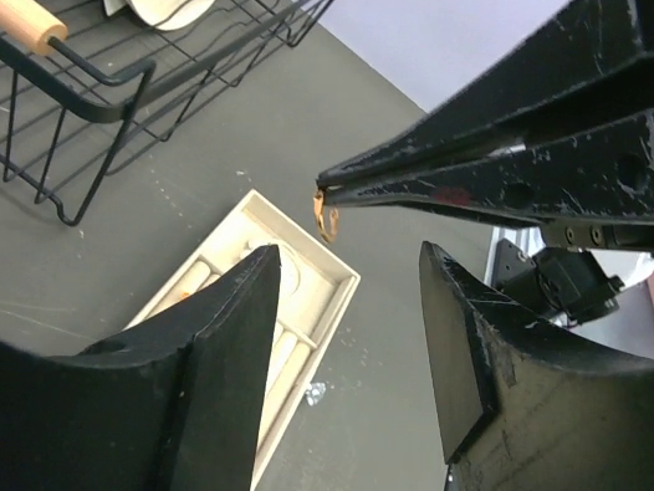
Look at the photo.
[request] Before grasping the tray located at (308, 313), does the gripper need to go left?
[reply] Yes
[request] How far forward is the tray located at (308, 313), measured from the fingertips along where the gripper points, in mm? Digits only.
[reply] 118
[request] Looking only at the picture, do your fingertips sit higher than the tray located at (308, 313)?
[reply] Yes
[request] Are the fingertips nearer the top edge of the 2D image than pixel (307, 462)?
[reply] Yes
